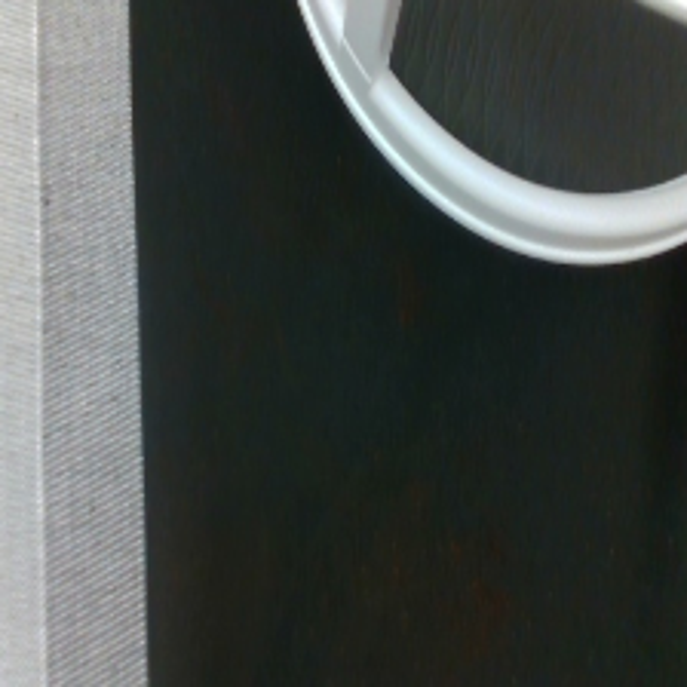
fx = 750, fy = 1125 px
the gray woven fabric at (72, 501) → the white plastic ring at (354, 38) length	18.1 centimetres.
